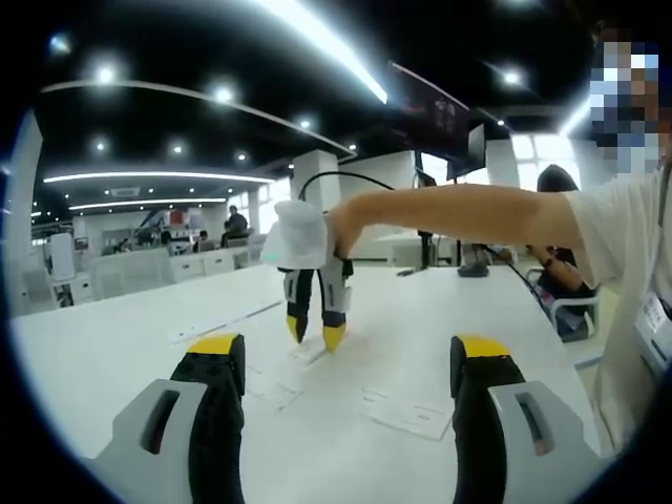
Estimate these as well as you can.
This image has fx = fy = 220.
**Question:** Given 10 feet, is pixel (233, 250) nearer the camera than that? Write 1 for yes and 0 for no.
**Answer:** 1

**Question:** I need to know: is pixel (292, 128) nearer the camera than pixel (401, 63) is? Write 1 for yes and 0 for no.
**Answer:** 0

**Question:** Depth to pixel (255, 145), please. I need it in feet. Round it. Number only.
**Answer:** 13

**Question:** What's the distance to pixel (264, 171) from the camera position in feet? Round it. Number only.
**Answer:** 17

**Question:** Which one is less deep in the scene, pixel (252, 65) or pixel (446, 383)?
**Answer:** pixel (446, 383)

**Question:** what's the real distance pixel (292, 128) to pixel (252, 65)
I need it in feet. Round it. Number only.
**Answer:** 6

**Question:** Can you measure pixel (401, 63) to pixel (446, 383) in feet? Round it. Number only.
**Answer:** 10

